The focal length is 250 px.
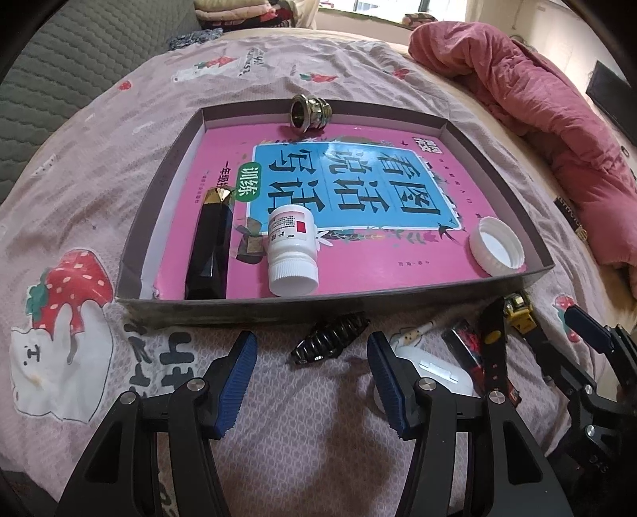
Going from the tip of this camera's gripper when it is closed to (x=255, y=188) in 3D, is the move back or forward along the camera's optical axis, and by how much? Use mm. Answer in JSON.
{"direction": "forward", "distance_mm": 46}

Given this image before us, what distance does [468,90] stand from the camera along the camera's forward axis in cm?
56.2

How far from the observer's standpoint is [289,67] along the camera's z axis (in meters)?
0.358

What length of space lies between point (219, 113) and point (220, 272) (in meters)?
0.204

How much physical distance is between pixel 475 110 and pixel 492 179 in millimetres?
493

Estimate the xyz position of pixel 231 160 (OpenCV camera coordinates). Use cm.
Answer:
(-7.4, -9.9, 19.3)

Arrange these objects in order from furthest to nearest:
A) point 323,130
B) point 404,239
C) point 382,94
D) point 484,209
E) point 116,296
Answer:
point 382,94, point 323,130, point 484,209, point 404,239, point 116,296

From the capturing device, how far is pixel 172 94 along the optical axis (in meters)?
0.283

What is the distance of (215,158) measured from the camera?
0.194 meters

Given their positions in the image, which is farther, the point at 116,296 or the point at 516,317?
the point at 516,317

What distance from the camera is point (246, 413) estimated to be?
106 millimetres

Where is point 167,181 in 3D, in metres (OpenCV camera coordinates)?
(-0.112, -0.070, 0.154)

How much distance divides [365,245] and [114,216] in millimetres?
212

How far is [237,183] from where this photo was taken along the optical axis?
0.178 m

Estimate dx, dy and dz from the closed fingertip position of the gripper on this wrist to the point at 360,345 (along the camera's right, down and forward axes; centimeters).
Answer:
(2.6, 0.6, 0.2)

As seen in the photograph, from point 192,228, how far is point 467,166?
0.280 metres

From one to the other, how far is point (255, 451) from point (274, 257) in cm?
10.0

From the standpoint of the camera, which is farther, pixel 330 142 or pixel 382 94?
pixel 382 94

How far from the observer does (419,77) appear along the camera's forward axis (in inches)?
14.90

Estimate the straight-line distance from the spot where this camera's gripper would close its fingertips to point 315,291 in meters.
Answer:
0.025

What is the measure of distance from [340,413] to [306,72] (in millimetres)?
510

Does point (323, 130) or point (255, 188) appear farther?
point (323, 130)

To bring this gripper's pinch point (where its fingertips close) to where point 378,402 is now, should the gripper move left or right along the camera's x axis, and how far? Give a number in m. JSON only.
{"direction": "right", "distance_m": 0.035}

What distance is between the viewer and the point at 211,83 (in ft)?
1.001

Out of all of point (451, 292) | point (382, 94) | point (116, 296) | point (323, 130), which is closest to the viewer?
point (116, 296)

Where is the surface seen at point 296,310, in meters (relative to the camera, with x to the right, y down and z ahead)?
(-0.008, 0.017, 0.112)

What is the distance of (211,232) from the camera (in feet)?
0.413
